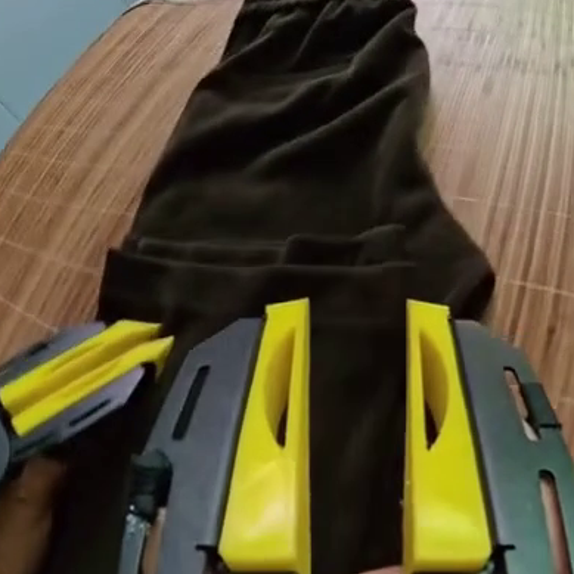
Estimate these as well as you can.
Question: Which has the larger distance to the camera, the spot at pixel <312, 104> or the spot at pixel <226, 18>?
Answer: The spot at pixel <226, 18>

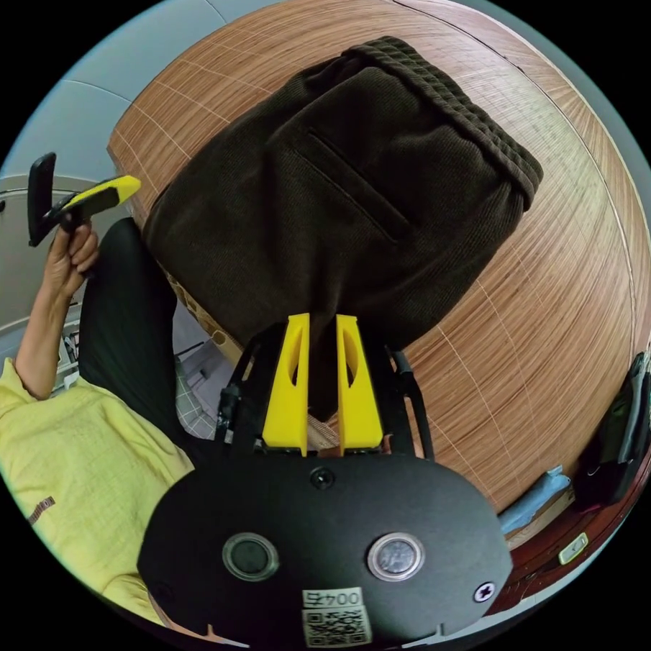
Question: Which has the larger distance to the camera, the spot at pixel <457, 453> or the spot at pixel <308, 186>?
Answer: The spot at pixel <457, 453>

